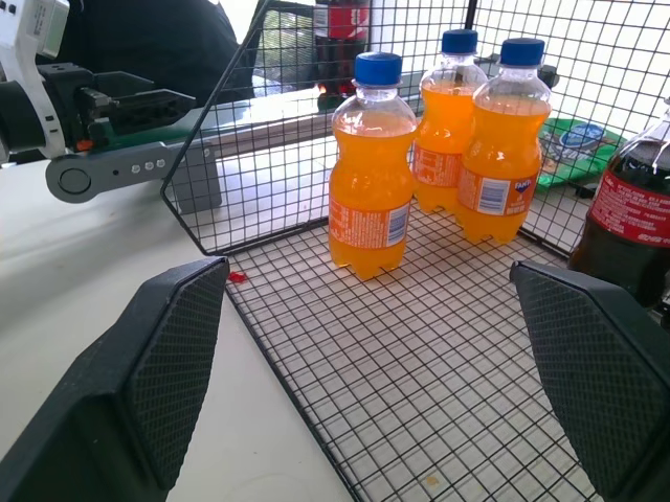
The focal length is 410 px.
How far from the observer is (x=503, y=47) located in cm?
30.6

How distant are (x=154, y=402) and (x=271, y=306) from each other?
9.68 inches

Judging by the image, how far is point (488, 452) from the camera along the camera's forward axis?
0.21 metres

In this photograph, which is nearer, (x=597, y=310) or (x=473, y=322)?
(x=597, y=310)

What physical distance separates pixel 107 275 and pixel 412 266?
254 millimetres

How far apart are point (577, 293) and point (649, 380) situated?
0.02 m

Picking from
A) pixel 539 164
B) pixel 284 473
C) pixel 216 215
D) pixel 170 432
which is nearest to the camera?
pixel 170 432

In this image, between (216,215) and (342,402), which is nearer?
(342,402)

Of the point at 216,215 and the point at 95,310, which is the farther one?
the point at 216,215

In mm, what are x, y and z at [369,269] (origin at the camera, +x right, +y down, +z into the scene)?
(29, 15, 320)

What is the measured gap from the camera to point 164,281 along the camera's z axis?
0.254ft

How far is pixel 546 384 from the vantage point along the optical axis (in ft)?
0.28

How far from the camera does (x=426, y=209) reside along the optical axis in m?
0.40

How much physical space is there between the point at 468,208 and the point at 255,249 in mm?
187

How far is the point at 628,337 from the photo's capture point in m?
0.06

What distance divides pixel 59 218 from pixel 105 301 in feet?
0.56

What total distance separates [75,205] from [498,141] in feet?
1.40

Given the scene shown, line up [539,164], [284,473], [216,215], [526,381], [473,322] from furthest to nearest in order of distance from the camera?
[216,215] → [539,164] → [473,322] → [526,381] → [284,473]

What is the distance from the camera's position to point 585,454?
0.07 meters

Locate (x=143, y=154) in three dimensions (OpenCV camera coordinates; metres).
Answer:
(-0.164, -0.083, 0.360)

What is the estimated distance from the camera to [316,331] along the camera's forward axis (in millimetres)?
285

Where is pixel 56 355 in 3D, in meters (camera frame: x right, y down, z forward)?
(-0.182, 0.070, 0.271)

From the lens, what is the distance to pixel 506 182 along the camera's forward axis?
12.94 inches
